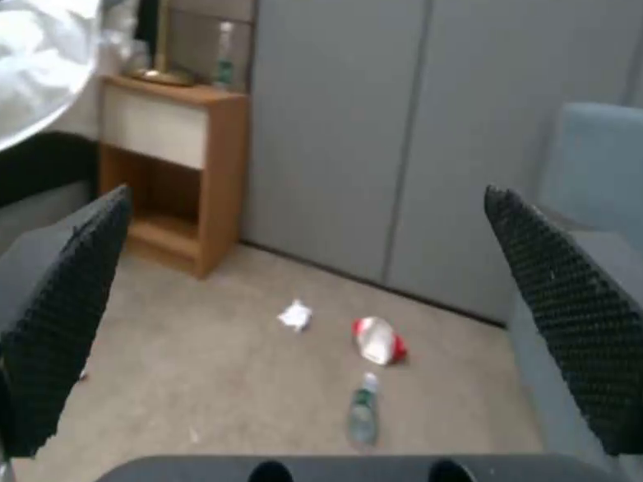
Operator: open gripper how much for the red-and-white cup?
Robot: 11.4 cm or so.
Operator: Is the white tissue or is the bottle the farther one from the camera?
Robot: The white tissue lies farther out.
